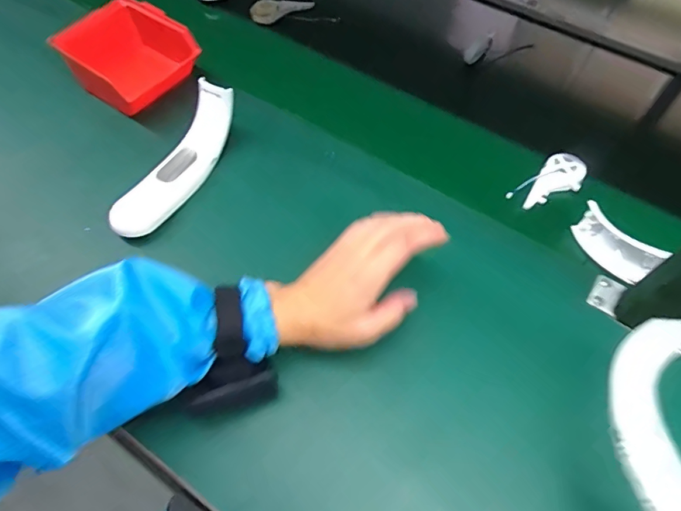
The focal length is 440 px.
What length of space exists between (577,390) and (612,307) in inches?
4.17

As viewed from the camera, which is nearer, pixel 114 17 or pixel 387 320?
pixel 387 320

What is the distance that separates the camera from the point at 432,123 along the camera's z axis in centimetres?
115.3

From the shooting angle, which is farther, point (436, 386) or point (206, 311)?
point (436, 386)

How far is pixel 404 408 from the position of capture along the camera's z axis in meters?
0.408

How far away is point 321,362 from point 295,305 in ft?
0.238

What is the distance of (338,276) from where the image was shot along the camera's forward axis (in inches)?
14.53

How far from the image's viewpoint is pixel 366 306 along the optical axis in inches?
14.42

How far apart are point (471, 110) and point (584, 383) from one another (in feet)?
2.927

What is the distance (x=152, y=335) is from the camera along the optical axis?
1.021 ft

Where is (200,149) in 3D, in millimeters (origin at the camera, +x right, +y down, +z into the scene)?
(-163, -123, 528)

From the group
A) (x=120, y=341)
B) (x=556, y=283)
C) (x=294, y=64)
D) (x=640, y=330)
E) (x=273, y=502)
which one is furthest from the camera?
(x=294, y=64)

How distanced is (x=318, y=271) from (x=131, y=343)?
158 millimetres

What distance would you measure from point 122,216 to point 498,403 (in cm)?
42.2

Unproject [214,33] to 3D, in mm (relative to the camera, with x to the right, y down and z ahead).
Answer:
(-207, -366, 755)

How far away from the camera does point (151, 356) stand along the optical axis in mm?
315

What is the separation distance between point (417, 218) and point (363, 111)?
80.7cm

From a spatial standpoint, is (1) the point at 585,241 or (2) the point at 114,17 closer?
(1) the point at 585,241

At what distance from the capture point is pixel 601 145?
1.216 m

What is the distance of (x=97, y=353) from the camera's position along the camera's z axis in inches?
11.38

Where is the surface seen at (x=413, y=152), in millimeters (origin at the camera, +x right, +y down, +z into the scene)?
(195, -272, 1187)

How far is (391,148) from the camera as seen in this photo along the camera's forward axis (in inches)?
47.91

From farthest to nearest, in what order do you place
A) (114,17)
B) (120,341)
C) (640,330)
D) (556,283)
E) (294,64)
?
1. (294,64)
2. (114,17)
3. (556,283)
4. (640,330)
5. (120,341)
